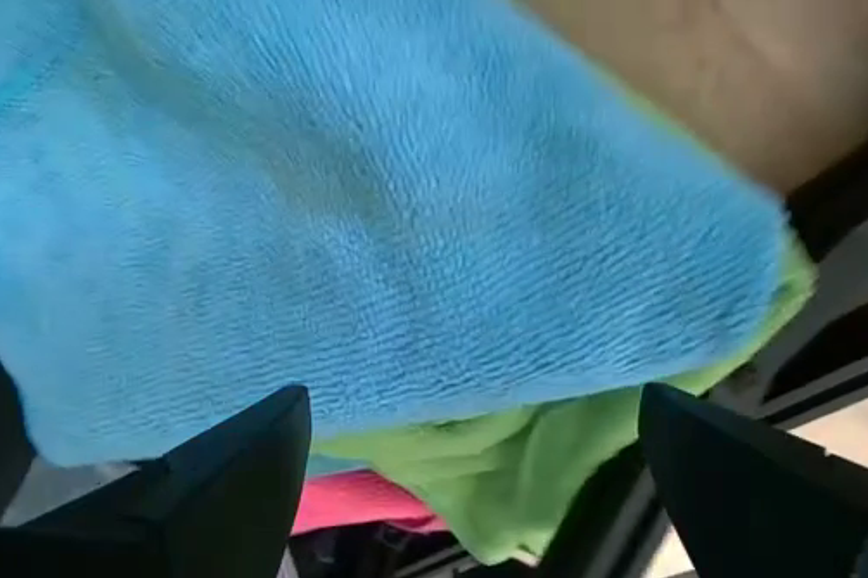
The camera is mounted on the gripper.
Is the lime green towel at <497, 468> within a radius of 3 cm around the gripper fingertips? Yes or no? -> No
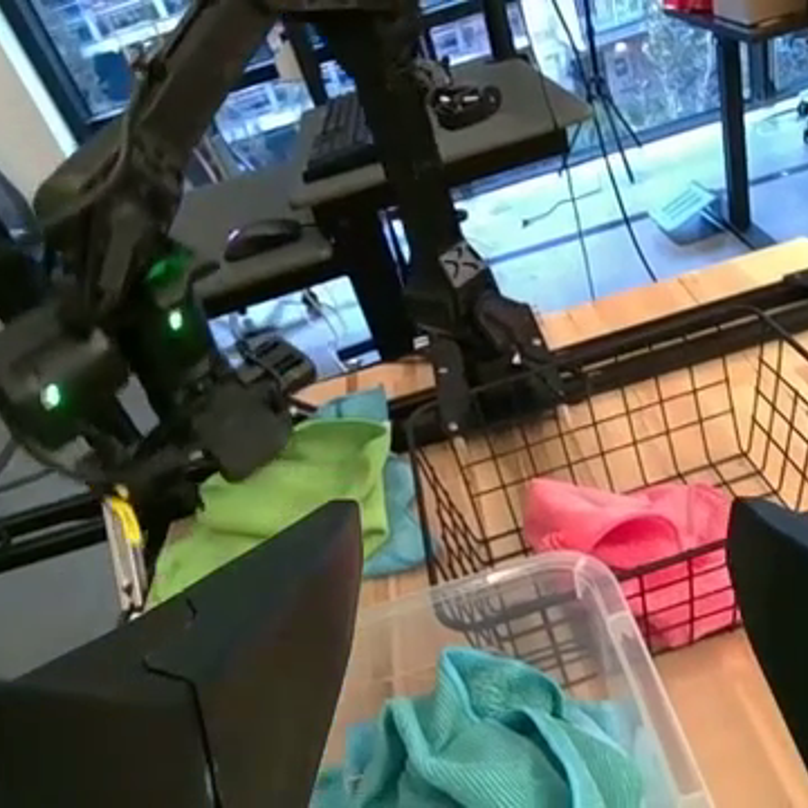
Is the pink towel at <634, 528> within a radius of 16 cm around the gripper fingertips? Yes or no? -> No
